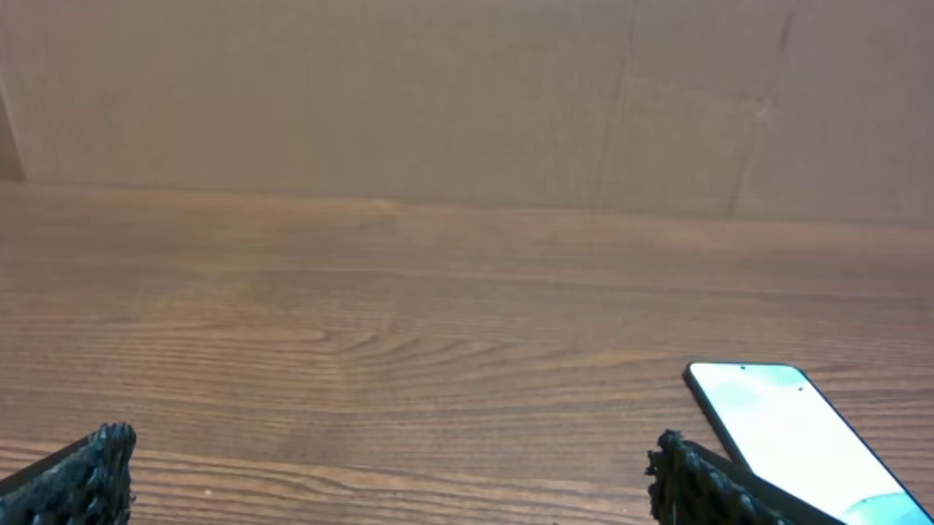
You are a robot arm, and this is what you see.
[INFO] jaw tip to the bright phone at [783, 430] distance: 12.6 inches
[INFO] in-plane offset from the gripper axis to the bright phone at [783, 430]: 8.8 inches right and 6.0 inches down
